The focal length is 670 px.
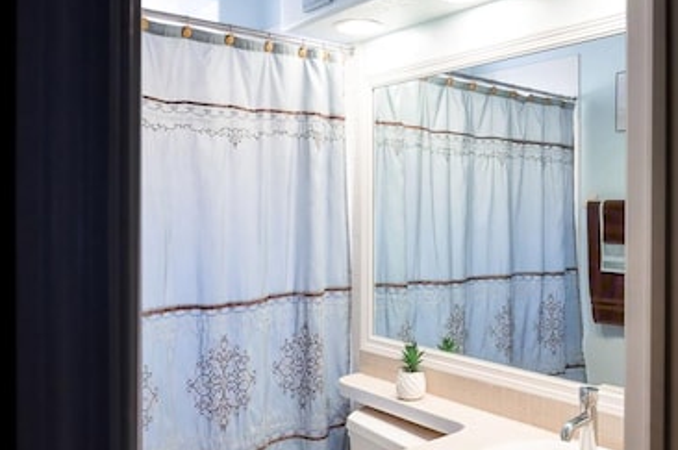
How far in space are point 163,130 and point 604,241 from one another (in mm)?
1356

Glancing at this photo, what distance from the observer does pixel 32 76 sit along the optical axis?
0.46 meters

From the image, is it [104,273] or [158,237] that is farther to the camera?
[158,237]

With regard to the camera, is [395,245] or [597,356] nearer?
[597,356]

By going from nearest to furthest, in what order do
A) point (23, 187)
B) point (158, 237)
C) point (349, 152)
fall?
point (23, 187) < point (158, 237) < point (349, 152)

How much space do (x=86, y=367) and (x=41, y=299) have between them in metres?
0.05

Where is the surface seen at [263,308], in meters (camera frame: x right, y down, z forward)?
(-0.25, 0.29, 2.33)

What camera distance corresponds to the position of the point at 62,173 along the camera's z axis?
46cm

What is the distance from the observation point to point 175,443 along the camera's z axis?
7.17 ft

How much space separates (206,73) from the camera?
2237 millimetres

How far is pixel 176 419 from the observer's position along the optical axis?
7.19 ft

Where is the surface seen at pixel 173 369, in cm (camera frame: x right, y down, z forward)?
(-51, 46, 218)

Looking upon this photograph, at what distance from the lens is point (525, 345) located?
6.32 feet

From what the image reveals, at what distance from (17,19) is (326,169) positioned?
6.59ft

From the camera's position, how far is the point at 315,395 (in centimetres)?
242

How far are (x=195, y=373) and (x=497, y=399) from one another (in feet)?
3.18

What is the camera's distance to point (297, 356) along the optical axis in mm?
2402

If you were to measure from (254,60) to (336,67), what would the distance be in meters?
0.32

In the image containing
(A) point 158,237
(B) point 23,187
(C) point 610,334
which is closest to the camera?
(B) point 23,187

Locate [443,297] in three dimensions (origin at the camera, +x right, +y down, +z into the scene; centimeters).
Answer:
(36, 25, 224)

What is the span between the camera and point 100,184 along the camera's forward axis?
0.47m

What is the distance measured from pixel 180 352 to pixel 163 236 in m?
0.37
